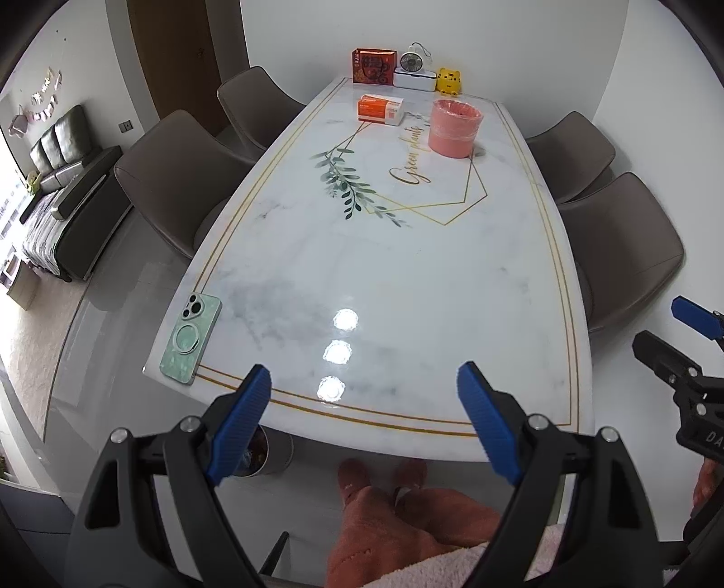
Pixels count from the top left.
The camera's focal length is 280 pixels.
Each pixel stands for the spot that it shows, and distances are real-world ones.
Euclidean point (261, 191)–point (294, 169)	10.1 cm.
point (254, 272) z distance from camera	46.2 cm.
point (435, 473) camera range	90.9 cm.
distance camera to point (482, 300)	43.8 cm.
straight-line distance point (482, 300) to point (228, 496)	117.7 cm.
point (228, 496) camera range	81.4 cm.
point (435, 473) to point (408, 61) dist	169.5 cm.
